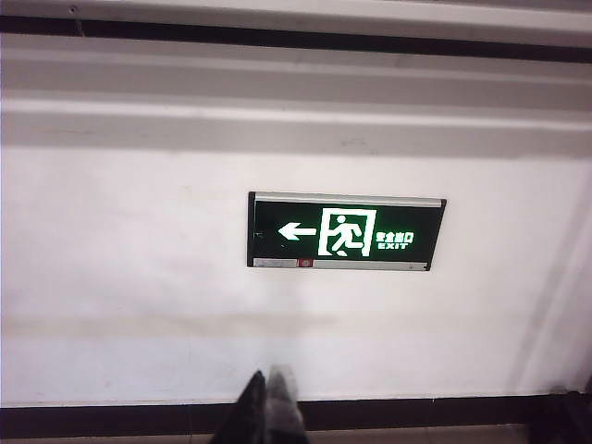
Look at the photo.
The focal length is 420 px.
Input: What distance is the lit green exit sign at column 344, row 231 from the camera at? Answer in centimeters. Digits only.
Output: 81.7
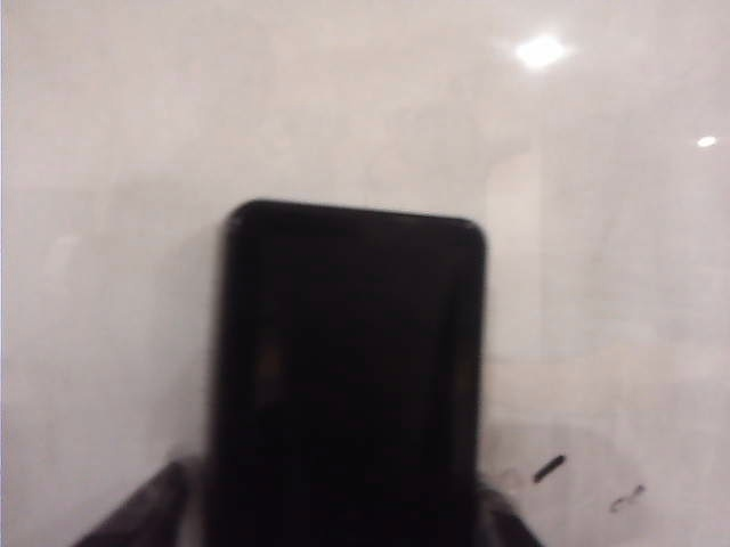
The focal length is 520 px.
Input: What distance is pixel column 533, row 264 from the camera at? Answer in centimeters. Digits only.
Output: 12.8
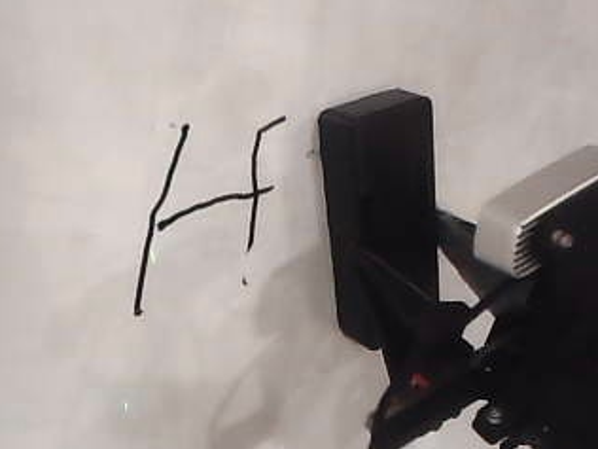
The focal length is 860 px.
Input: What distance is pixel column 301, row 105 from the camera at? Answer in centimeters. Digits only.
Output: 40.7
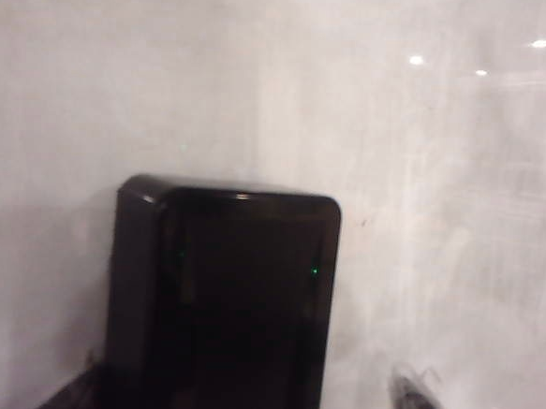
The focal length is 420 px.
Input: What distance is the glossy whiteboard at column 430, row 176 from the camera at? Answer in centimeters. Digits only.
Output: 17.0
